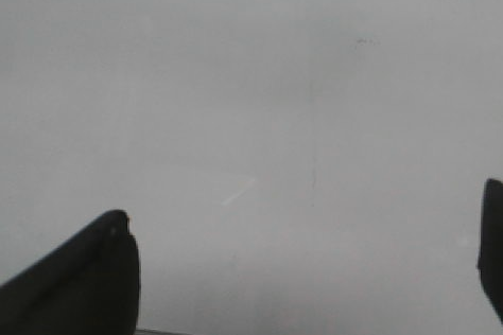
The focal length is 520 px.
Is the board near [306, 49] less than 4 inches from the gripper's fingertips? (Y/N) N.
